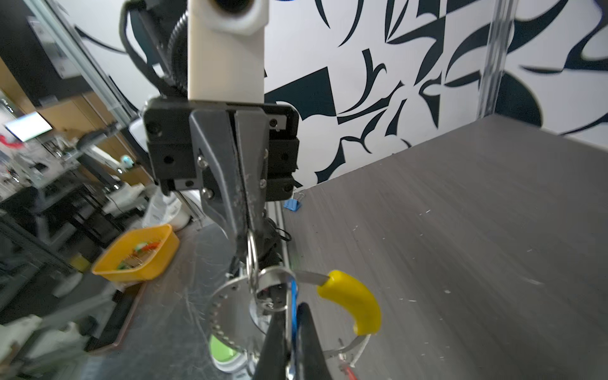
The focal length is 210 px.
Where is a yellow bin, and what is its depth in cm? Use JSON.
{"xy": [119, 251], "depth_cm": 71.6}
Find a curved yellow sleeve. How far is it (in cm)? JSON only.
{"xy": [343, 289], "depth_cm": 10.3}
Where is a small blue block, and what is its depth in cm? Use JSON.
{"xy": [294, 206], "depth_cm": 64.5}
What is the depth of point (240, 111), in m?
0.129
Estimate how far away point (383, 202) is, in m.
0.545
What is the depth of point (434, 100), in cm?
67.7
